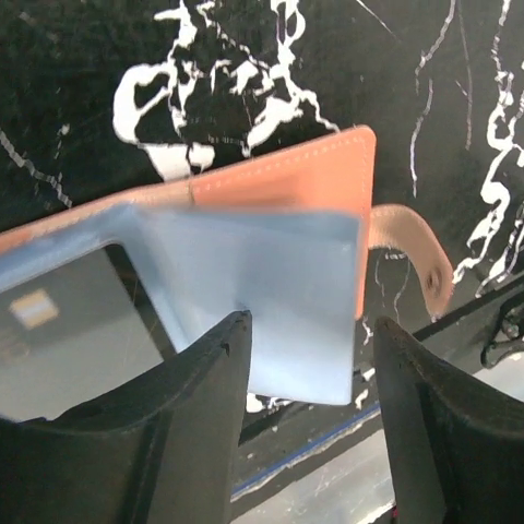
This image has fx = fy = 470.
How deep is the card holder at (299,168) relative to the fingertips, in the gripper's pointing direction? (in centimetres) 3.5 centimetres from the fingertips.
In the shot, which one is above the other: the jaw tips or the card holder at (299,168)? In the shot, the card holder at (299,168) is above the jaw tips.
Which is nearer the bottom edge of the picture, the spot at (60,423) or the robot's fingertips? The spot at (60,423) is nearer the bottom of the picture than the robot's fingertips.
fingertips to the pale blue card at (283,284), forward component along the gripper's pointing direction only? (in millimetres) It's 5 millimetres.
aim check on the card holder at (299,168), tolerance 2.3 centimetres no
